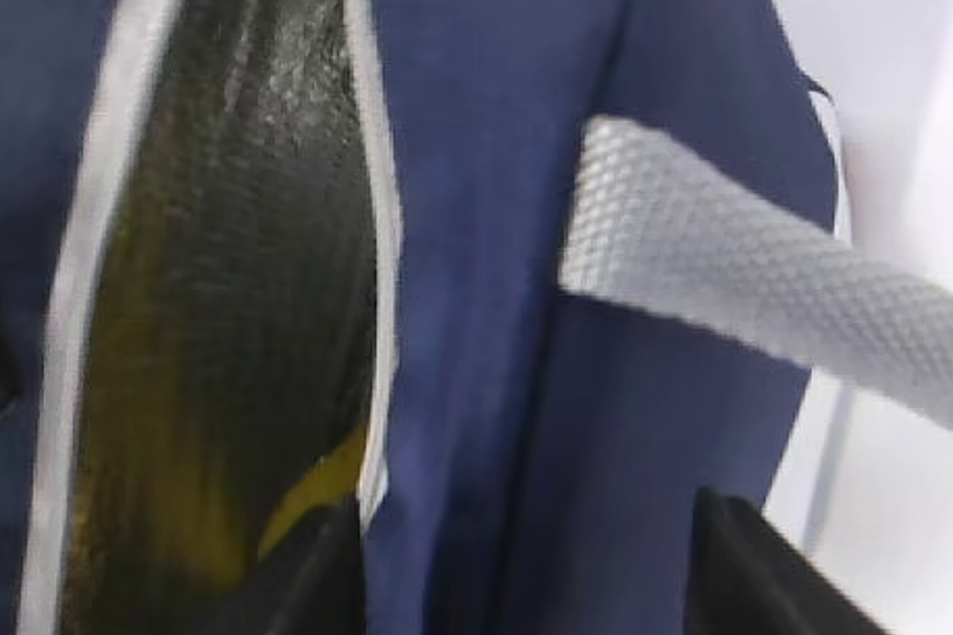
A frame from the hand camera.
Looking down the gripper's axis, the fingertips are behind the lunch bag near (x=527, y=182) by 0.8 centimetres.
From the hand camera's perspective, the lunch bag near (x=527, y=182) is offset from the gripper centerline by 4.4 centimetres up.
